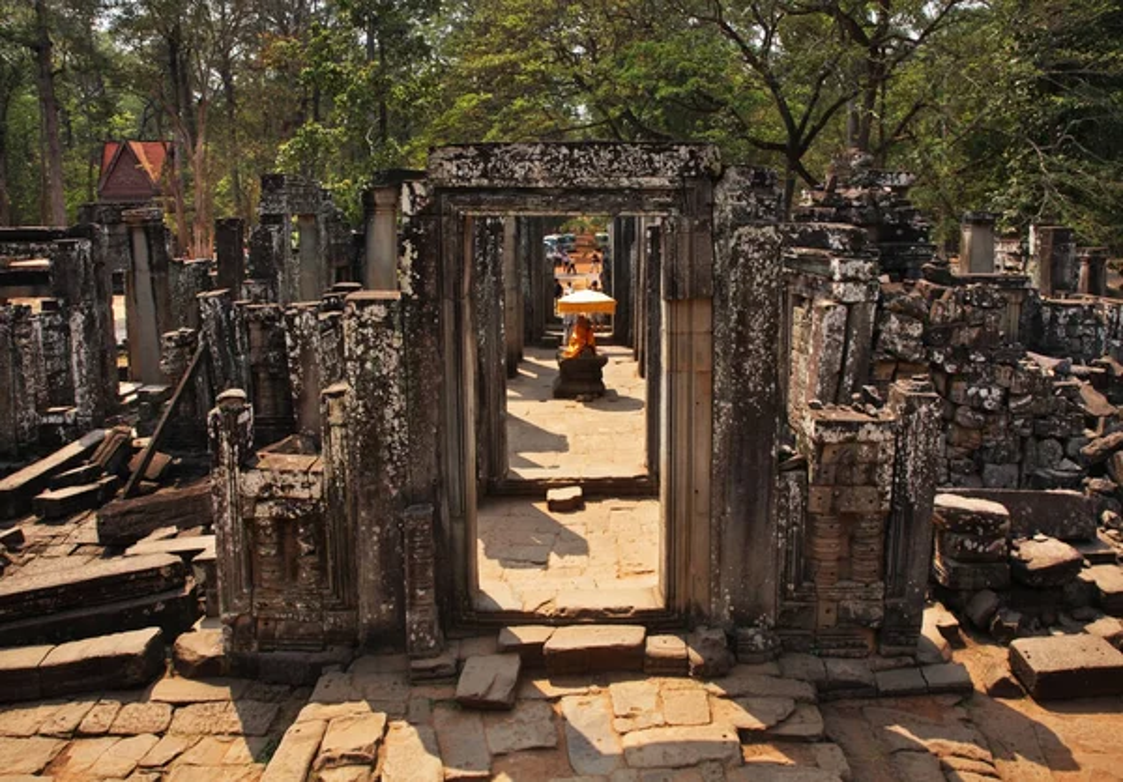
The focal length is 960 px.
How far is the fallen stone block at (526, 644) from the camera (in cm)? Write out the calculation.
Opposite edges: (497, 636), (551, 636)
True size ≈ 35.5 cm
Size in the image = 551 − 497 = 54 px
Depth = focal length × true size ÷ size in the image = 960 × 35.5 ÷ 54 = 631.1 cm
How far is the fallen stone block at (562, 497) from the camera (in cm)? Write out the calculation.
Opposite edges: (545, 499), (583, 499)
True size ≈ 37.3 cm
Size in the image = 583 − 545 = 38 px
Depth = focal length × true size ÷ size in the image = 960 × 37.3 ÷ 38 = 942.3 cm
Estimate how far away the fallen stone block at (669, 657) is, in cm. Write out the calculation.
Opposite edges: (644, 655), (688, 655)
True size ≈ 29.0 cm
Size in the image = 688 − 644 = 44 px
Depth = focal length × true size ÷ size in the image = 960 × 29.0 ÷ 44 = 632.7 cm
